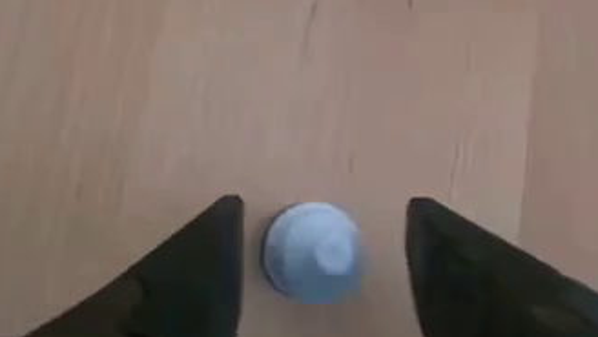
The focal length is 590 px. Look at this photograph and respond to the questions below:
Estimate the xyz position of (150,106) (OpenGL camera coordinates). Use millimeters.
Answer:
(-34, 14, -134)

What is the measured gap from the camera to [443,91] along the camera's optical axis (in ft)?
0.47

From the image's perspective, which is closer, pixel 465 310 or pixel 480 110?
pixel 465 310

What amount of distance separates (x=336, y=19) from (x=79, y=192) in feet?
0.24

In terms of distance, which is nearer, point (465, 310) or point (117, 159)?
point (465, 310)

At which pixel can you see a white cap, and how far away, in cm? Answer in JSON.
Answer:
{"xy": [314, 252], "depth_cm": 11.2}

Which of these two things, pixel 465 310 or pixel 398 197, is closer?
pixel 465 310

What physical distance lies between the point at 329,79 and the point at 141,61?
4.5 cm

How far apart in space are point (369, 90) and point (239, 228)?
0.193 feet

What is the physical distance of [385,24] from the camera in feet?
0.48

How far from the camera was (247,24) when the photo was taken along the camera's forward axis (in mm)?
140

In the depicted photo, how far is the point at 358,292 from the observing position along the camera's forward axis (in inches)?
5.29

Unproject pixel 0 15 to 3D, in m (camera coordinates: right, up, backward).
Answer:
(-0.070, 0.036, -0.132)

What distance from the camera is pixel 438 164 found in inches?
5.57

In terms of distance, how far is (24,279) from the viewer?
0.409ft

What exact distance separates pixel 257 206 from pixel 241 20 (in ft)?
0.15

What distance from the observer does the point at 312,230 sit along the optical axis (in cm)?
11.5

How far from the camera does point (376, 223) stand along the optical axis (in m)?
0.14
